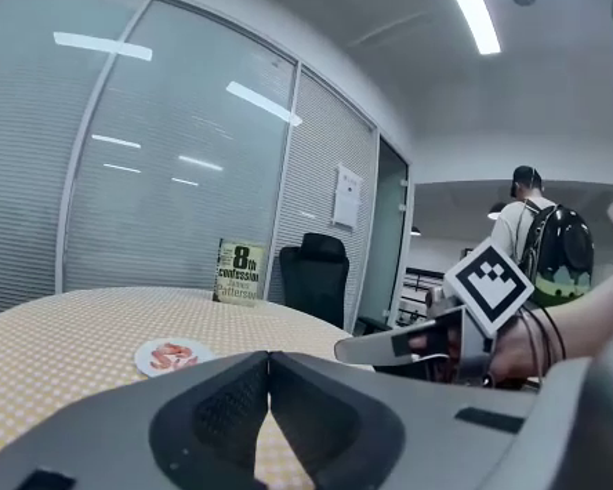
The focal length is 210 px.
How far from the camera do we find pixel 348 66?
1.718 metres

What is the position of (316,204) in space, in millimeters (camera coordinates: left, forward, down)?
(-78, 1514, -290)

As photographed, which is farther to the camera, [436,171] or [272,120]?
[436,171]

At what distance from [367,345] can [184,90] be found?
4.183ft

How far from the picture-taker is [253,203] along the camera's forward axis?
1154 millimetres

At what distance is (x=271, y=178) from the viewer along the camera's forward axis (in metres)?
1.226

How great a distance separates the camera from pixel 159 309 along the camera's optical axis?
518 mm

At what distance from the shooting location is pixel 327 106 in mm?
1545

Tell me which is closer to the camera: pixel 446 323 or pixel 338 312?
pixel 446 323

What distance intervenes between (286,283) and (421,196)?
299.7cm

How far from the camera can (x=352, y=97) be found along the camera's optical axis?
1755 mm

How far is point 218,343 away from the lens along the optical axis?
43.6cm

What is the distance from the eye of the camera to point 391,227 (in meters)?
2.705

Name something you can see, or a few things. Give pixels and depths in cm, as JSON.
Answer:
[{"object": "book", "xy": [238, 272], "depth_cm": 76.0}]

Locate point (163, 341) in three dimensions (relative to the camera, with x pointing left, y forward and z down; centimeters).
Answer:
(29.7, 35.1, 21.1)

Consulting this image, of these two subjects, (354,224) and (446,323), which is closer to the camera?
(446,323)

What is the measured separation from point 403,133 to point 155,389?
322.3 centimetres

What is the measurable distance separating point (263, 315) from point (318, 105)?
1558 mm
